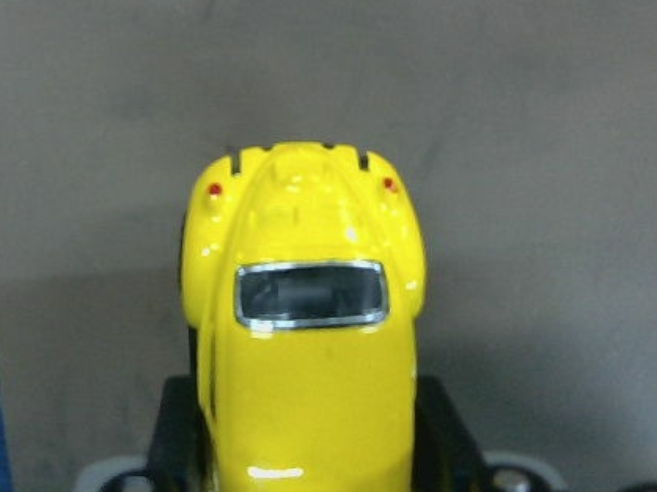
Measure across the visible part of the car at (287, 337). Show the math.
Real size: about 4.1 cm
Edge pixels: (194, 337), (414, 337)
Apparent size = 414 - 194 = 220 px
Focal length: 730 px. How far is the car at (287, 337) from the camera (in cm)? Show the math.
Depth = focal length * real size / apparent size = 730 * 4.1 / 220 = 13.6 cm
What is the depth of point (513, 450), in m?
0.200
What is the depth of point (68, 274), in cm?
17.8
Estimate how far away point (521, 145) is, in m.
0.180
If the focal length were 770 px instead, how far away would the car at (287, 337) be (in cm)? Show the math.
Depth = focal length * real size / apparent size = 770 * 4.1 / 220 = 14.3 cm
